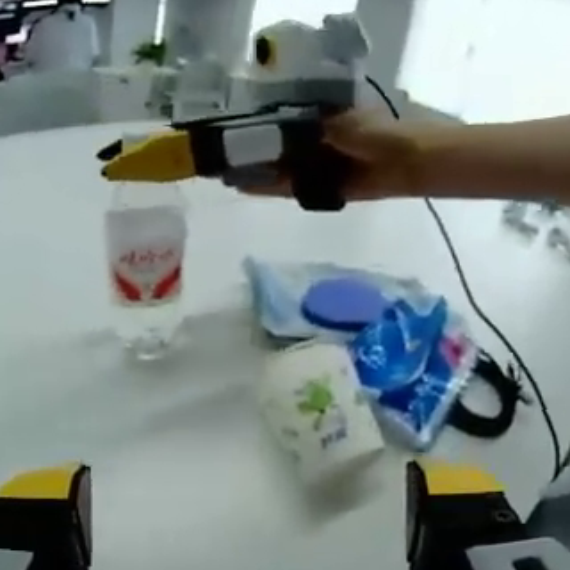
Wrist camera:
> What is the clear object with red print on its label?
A plastic water bottle
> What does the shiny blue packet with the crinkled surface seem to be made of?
It seems to be made of thin, flexible plastic.
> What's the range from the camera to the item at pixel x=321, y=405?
8.5 inches
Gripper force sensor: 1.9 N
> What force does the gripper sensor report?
1.9 N
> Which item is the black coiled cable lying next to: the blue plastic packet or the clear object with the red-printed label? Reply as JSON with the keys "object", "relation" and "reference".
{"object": "black coiled cable", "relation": "next to", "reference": "blue plastic packet"}
